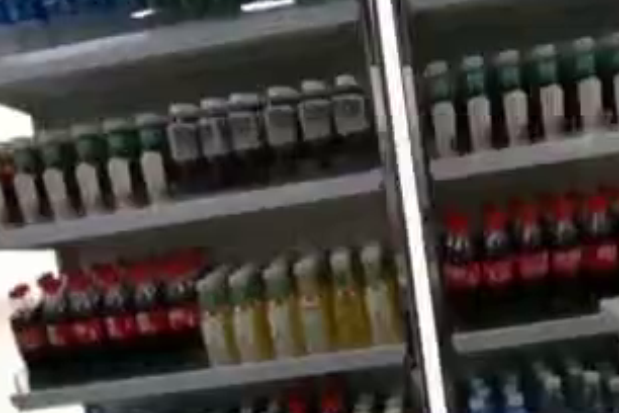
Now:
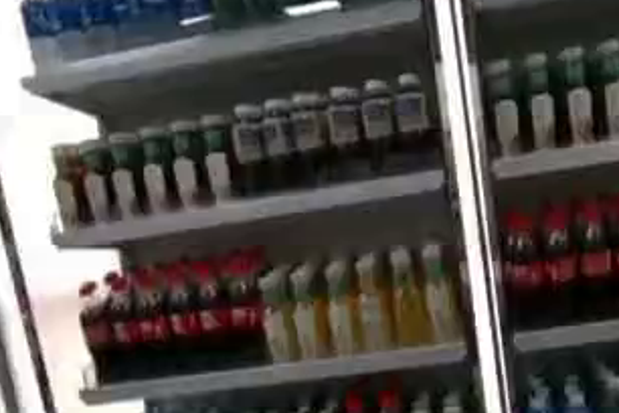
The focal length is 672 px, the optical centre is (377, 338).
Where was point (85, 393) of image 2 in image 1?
[18, 399]
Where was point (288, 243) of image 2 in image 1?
[226, 245]
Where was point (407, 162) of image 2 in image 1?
[345, 164]
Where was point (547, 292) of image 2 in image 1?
[484, 293]
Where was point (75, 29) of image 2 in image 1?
[3, 24]
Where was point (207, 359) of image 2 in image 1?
[143, 362]
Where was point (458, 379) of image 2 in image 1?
[398, 381]
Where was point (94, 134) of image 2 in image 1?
[24, 132]
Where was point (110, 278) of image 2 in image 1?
[43, 280]
